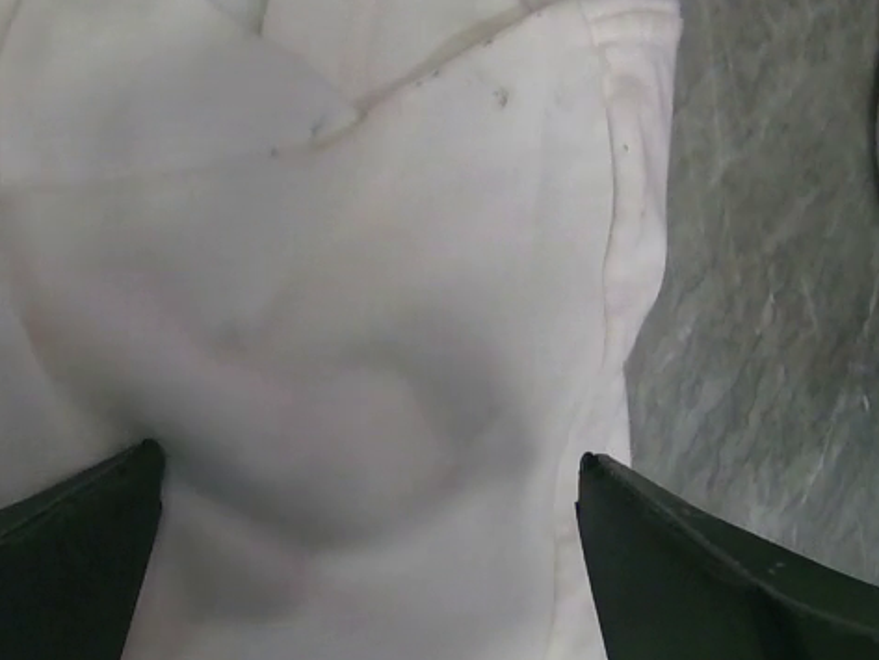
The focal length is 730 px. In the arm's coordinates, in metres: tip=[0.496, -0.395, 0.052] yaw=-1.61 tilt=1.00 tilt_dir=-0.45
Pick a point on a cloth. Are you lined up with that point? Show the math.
Cloth: pixel (296, 207)
Spot straight below the gripper: (326, 458)
Gap right in the image ≈ -0.007 m
Gap up in the image ≈ 0.056 m
Image right, in the arm's axes = (cos(yaw), sin(yaw)) = (cos(-1.61), sin(-1.61)) = (-0.039, -0.999)
Image up, in the arm's axes = (-sin(yaw), cos(yaw)) = (0.999, -0.039)
Move = gap right × image right + gap up × image up = -0.007 × (-0.039, -0.999) + 0.056 × (0.999, -0.039) = (0.056, 0.005) m
Target = tip + move = (0.496, -0.395) + (0.056, 0.005) = (0.552, -0.390) m
Distance to move = √(0.056² + 0.005²) = 0.056 m
Lined up (within 0.02 m)? 0.056 ≥ 0.02, so no
